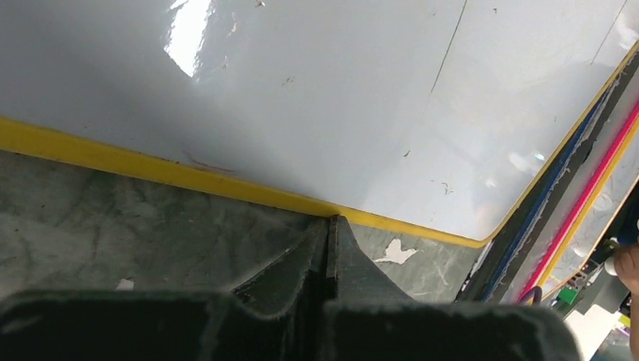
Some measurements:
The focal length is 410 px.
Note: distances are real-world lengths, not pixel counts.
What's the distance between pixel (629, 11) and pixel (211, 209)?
0.264 m
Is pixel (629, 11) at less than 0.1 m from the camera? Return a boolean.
false
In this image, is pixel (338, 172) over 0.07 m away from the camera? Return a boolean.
true
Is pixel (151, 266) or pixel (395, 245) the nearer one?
pixel (151, 266)
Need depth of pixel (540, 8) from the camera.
0.165 m
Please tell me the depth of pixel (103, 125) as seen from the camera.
0.084 m
